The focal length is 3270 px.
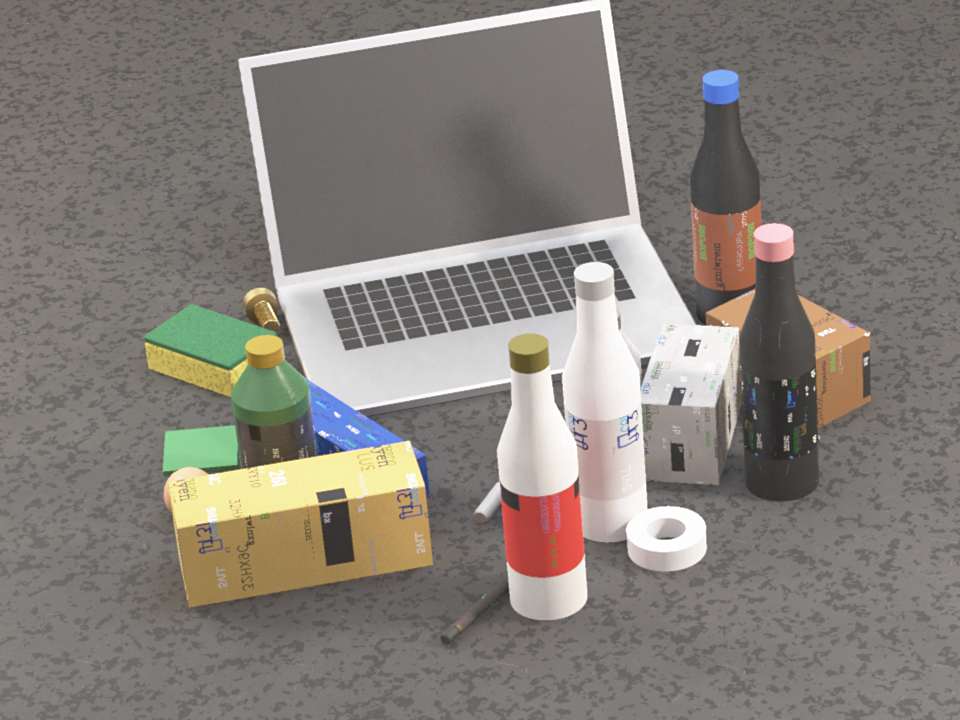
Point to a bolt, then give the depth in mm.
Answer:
(262, 308), 2914 mm

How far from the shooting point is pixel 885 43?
10.890ft

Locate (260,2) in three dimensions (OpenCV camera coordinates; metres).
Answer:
(-0.236, -0.385, 3.519)

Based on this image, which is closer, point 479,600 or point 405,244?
point 479,600

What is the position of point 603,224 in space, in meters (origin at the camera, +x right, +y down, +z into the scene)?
(0.114, -0.125, 3.009)

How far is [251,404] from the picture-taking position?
8.610 ft

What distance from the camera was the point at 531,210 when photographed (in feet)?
9.825

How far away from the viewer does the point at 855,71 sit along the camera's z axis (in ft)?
10.732

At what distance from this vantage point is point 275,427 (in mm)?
2629

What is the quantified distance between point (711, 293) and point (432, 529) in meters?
0.377

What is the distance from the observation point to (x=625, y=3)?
135.70 inches

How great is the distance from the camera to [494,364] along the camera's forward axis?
2.822 metres

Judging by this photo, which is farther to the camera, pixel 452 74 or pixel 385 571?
pixel 452 74

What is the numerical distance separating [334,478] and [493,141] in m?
0.518

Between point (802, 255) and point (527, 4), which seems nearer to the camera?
point (802, 255)

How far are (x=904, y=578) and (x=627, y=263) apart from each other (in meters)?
0.534

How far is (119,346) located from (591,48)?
1.663ft

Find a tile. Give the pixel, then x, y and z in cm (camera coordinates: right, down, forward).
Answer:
[201, 450], at (-23.4, 7.6, 275.3)

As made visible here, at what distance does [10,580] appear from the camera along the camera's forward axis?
2.619m
